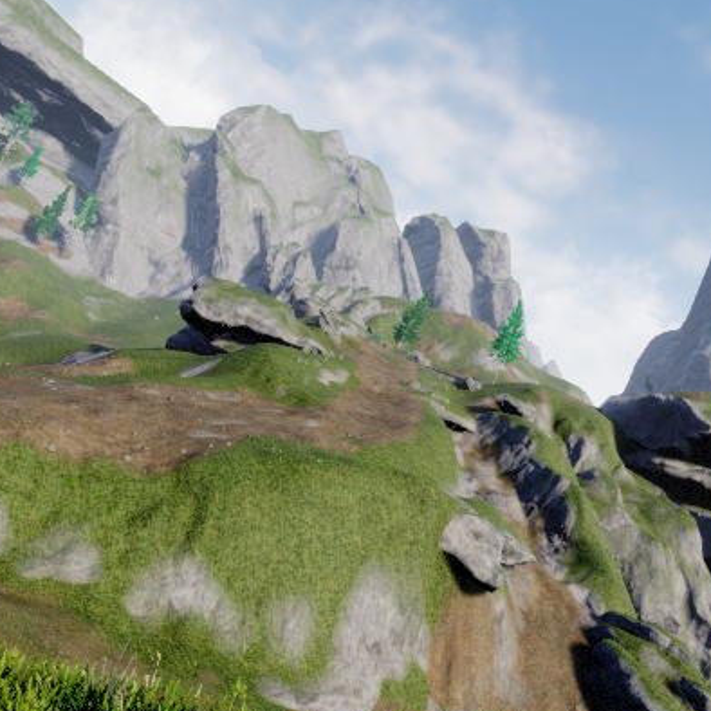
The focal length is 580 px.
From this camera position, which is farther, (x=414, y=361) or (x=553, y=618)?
(x=414, y=361)

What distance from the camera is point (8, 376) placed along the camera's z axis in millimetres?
29230

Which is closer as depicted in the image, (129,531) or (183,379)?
(129,531)

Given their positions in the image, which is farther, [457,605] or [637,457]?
[637,457]

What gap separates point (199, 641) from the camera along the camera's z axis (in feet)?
63.7

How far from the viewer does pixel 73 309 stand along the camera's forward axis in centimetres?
8192

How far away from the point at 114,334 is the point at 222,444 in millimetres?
58130

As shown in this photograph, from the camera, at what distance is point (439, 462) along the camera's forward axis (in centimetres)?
3529

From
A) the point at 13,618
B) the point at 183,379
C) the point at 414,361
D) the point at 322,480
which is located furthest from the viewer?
the point at 414,361

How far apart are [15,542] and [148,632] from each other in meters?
4.96

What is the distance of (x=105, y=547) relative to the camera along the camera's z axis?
797 inches

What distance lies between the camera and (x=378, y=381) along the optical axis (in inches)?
1948

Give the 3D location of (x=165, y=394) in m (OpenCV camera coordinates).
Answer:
(-9.81, 1.92, 31.07)

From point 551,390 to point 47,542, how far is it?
5455 cm

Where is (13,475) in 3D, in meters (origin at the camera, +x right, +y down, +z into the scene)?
(-11.18, 3.87, 20.22)

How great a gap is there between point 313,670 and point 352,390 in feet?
85.3

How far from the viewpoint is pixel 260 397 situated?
1444 inches

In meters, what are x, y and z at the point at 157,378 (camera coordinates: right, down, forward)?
(-11.12, 1.18, 33.88)

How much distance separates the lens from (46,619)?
16946 mm

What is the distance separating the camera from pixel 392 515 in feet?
82.2

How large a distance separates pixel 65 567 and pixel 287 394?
798 inches

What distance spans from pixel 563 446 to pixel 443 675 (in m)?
37.0

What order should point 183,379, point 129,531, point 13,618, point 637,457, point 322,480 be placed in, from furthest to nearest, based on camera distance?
point 637,457, point 183,379, point 322,480, point 129,531, point 13,618
